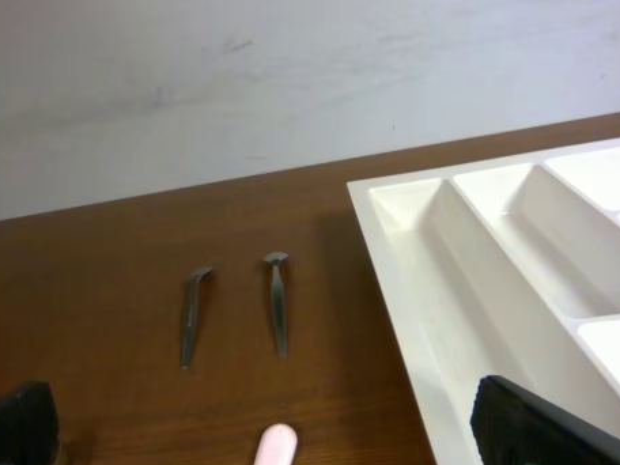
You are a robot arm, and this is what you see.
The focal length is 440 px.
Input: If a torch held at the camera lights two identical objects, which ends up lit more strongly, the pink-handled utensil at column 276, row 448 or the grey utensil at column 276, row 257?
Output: The pink-handled utensil
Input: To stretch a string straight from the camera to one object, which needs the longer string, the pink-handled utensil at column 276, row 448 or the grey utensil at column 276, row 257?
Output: The grey utensil
